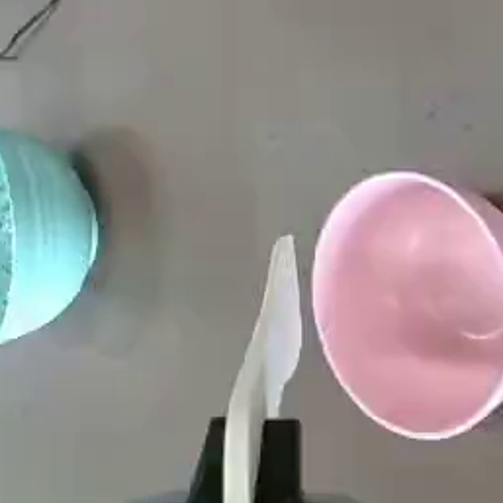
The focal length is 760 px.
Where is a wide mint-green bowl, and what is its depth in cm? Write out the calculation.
Location: (18, 222)
Edge pixels: (18, 134), (18, 337)
Apparent span = 337 - 134 = 203 px
True span ≈ 17.0 cm
Distance from the camera = focal length · true span / apparent span = 760 · 17.0 / 203 = 63.6 cm
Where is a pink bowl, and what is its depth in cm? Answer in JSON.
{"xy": [427, 294], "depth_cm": 38.5}
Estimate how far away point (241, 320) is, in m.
0.529
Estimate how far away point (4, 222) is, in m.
0.742
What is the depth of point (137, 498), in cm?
65.1
